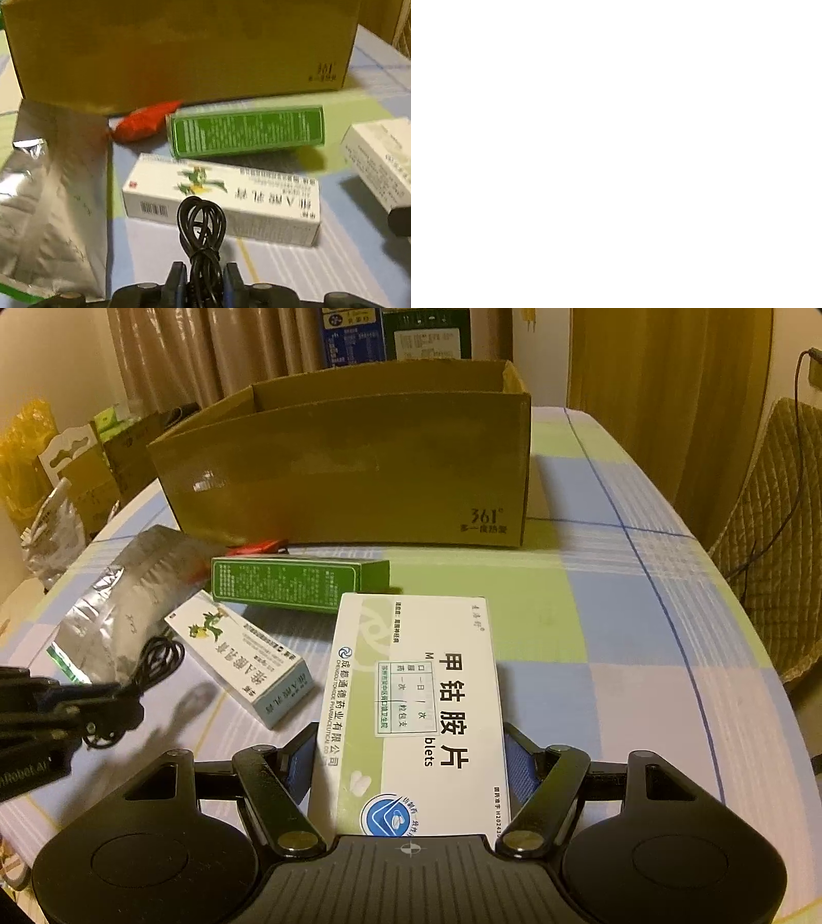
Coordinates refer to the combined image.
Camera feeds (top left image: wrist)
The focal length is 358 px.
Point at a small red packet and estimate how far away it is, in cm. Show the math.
Pixel: (141, 125)
Edge pixels: (143, 107), (151, 136)
Apparent span = √((151 - 143)² + (136 - 107)²) = 30 px
True span ≈ 2.5 cm
Depth = focal length · true span / apparent span = 358 · 2.5 / 30 = 29.8 cm
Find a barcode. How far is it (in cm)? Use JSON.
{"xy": [154, 208], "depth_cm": 22.6}
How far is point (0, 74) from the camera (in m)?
0.38
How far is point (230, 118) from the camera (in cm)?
23.8
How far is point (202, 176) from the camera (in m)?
0.23
